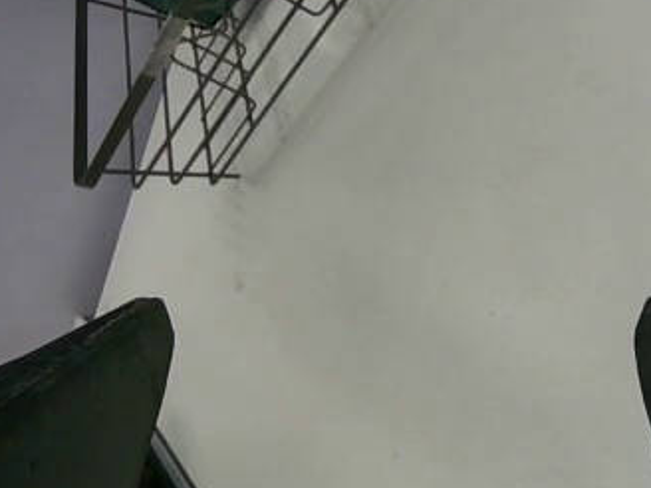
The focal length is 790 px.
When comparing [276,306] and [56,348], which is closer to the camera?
[56,348]

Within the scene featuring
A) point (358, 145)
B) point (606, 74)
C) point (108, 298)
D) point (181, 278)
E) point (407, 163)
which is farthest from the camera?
point (108, 298)

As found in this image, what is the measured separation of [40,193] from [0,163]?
47mm

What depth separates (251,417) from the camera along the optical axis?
50.6 cm

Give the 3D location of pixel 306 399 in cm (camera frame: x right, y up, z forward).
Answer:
(-1.0, -8.9, 45.6)

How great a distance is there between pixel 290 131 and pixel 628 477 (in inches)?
13.28

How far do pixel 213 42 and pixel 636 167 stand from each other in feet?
1.56

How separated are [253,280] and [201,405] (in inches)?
3.96

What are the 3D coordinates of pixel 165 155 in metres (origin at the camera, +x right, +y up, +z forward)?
(-0.146, 0.082, 0.736)

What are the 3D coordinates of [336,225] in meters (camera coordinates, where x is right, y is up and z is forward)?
(0.007, 0.011, 0.466)

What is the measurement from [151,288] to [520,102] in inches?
16.95

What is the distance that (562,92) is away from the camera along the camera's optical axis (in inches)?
13.02

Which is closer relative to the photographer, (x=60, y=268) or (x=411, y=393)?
(x=411, y=393)

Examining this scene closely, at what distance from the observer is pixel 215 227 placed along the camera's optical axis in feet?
2.00

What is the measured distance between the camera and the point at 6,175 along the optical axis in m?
0.77

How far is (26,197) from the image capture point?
0.79 meters

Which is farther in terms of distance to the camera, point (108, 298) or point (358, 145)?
point (108, 298)

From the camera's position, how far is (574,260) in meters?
0.31

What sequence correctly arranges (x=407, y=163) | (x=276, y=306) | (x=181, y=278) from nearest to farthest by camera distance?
(x=407, y=163)
(x=276, y=306)
(x=181, y=278)

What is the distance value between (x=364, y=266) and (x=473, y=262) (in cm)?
8.7

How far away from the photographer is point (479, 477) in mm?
331

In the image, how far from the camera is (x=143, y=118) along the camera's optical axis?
2.652 feet

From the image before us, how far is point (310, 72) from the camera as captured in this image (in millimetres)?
530
